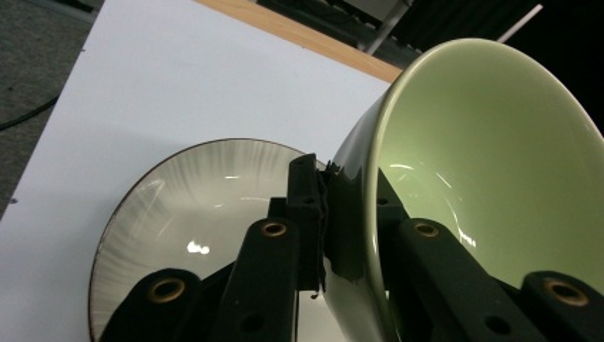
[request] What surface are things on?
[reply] A white tabletop or board
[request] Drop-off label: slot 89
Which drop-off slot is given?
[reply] The drop-off slot is 89.
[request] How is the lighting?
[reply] Dim, with some bright reflections
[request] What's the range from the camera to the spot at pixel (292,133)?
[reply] approx. 286 millimetres
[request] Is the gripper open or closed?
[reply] The gripper is closed on the rim it is holding.
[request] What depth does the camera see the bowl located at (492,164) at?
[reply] approx. 172 millimetres
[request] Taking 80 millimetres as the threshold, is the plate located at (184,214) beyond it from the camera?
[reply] yes
